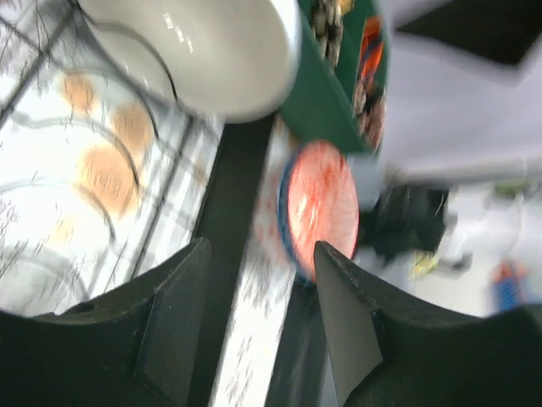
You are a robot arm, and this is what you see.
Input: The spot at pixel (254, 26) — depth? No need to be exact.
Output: It's about 18 cm away.
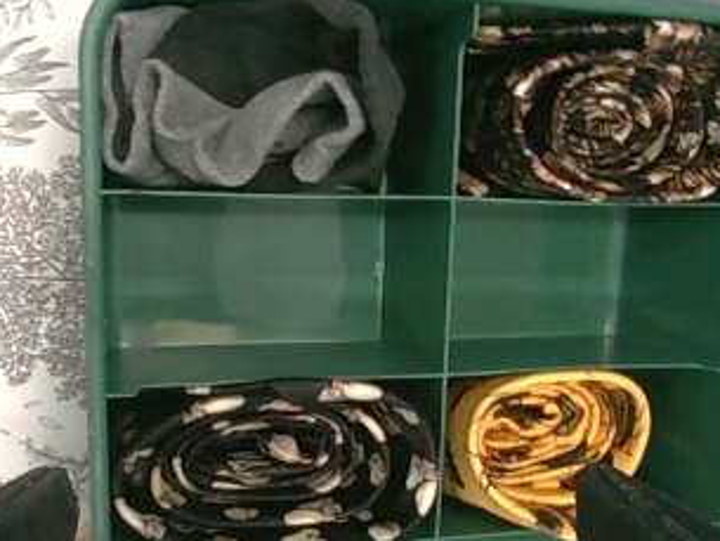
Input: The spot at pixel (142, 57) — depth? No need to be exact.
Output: It's about 27 cm away.
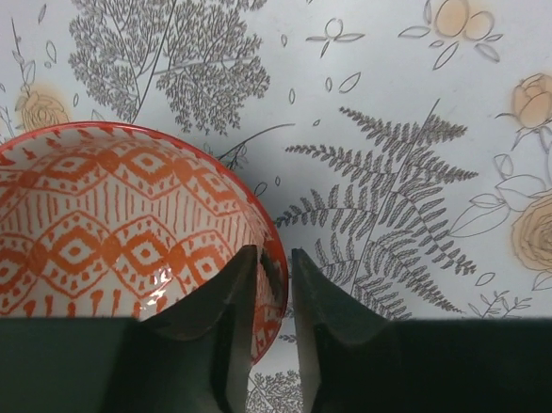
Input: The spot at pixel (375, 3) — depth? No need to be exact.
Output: It's about 13 cm away.
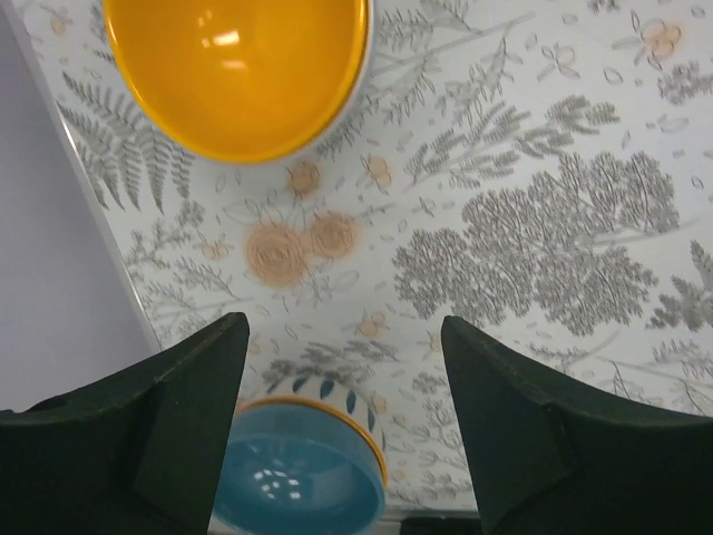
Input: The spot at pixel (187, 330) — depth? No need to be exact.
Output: It's about 33 cm away.
